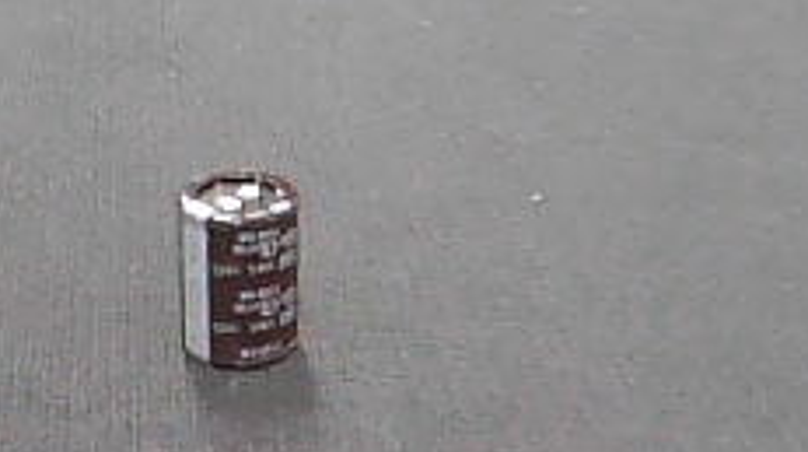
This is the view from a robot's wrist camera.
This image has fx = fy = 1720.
> Looking at the picture, what's the actual width of the cylindrical capacitor in cm? Number only.
2.8
> how big is the cylindrical capacitor lengthwise
(Unit: cm) Number only.
4.9
> What's the range from the camera to the cylindrical capacitor in cm? Number only.
41.9
